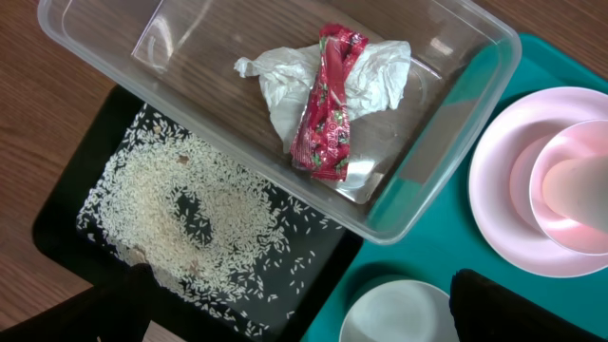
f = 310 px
- At what distance from the camera does the red wrapper appear?
[a] 8.9 cm [b] 15.2 cm [c] 44.3 cm [d] 25.9 cm
- [d] 25.9 cm
- In which direction and by how much should the end effector translate sideways to align with the crumpled napkin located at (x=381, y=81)?
[a] right 6.7 cm [b] left 6.7 cm
- [a] right 6.7 cm
- What's the distance from my viewpoint to the crumpled napkin?
[a] 27.3 cm [b] 59.3 cm [c] 40.2 cm
- [a] 27.3 cm
- gripper axis vs the red wrapper: inside 1 cm?
[a] Yes [b] No
- [b] No
- How much do I need to move up or down, in my own frame, to center the gripper on the crumpled napkin?
[a] down 2.4 cm [b] up 2.4 cm
- [b] up 2.4 cm
